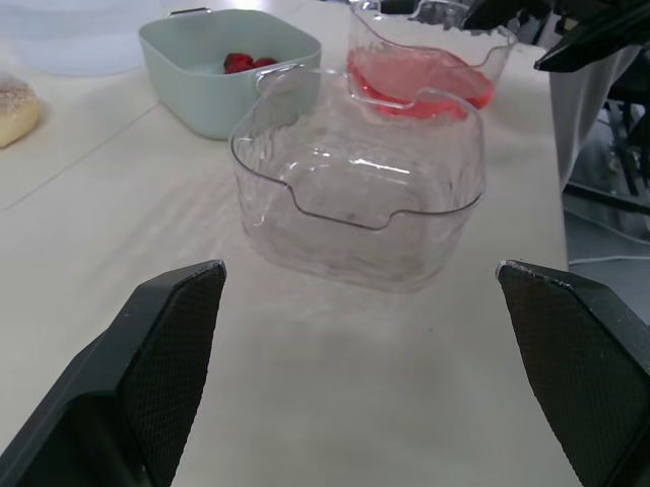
How far into the scene is pixel (549,120), counting from the camera? Answer in inches. A rough figure will do.
Somewhere near 18 inches.
How far into the scene is pixel (266,47), counting from the camera? Answer in inches. A rough figure will do.
Somewhere near 17 inches.
How far into the scene is pixel (98,77), counting from the camera? Answer in inches. A rough figure will do.
Somewhere near 17 inches.
How far into the scene is pixel (36,107), counting from the camera? Answer in inches. A rough figure will do.
Somewhere near 14 inches.
How far into the scene is pixel (384,122), counting from the camera? Answer in inches. A rough figure will do.
Somewhere near 16 inches.
How far into the scene is pixel (553,397), counting from the camera? Answer in inches. A rough figure will do.
Somewhere near 3 inches.
What distance separates pixel (173,216) from the camera? Answer in inches. A rough figure will do.
About 11 inches from the camera.
